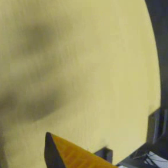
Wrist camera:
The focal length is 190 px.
1. distance the yellow wooden table at [63, 23] and the surface at [167, 79]
A rough figure will do.
757 millimetres
2. What's the depth to the surface at [126, 141]? A rough figure will do.
331 millimetres
3. Tell me if the yellow wooden table at [63, 23] is beyond 100 millimetres from the camera.
yes
4. Please report the distance between the lens and the surface at [14, 136]. A rough figure will do.
201 millimetres
5. I'm trying to figure out if the surface at [40, 81] or the surface at [167, 79] is closer to the camera. Which?
the surface at [40, 81]
6. Which one is more in the foreground, the surface at [88, 73] or the surface at [20, 117]?
the surface at [20, 117]
7. How far into the scene is the surface at [131, 67], counting from the camera? A rough figure will do.
306 millimetres
8. The surface at [126, 141] and the surface at [131, 67]: distance? A rough figure will do.
148 millimetres
